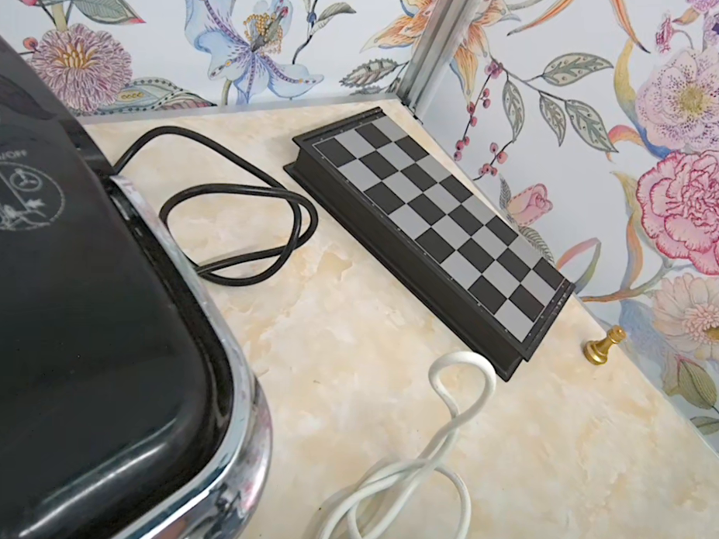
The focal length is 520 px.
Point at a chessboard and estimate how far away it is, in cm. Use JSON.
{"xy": [410, 212], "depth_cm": 54.9}
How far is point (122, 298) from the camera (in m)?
0.13
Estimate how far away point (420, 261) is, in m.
0.52
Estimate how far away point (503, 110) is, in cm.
74.5
